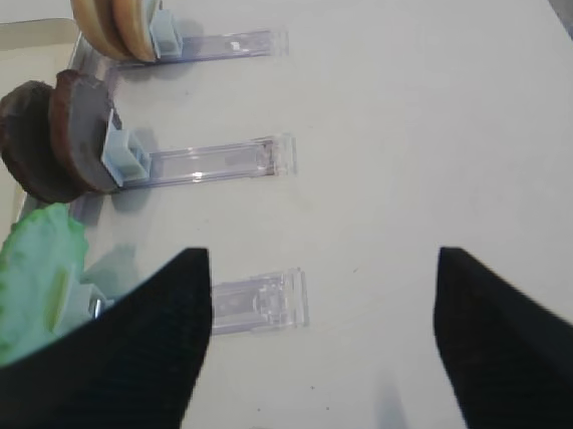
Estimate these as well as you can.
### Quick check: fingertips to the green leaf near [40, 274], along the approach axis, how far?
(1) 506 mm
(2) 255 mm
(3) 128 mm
(3) 128 mm

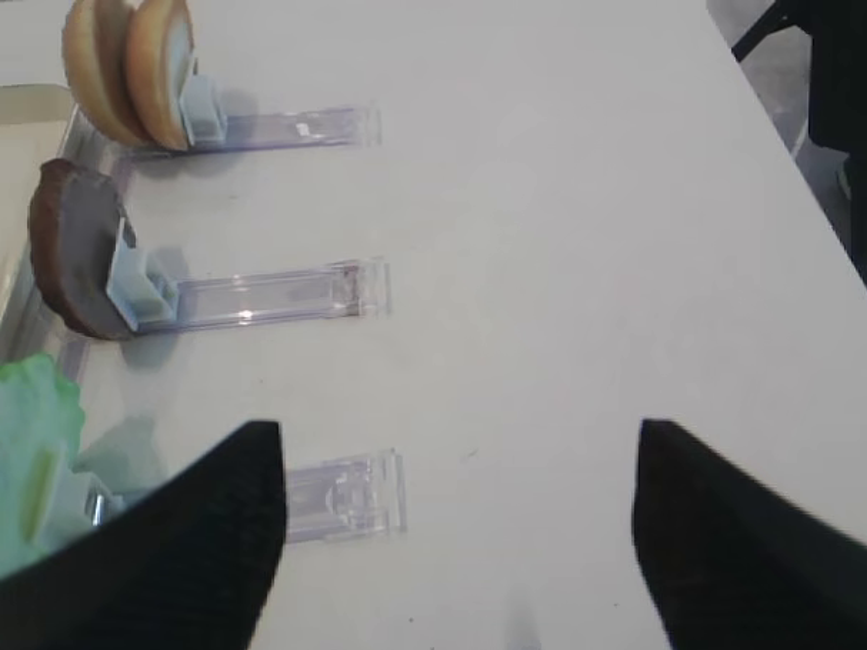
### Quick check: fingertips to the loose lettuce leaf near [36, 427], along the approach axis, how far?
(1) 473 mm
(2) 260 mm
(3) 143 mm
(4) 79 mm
(3) 143 mm

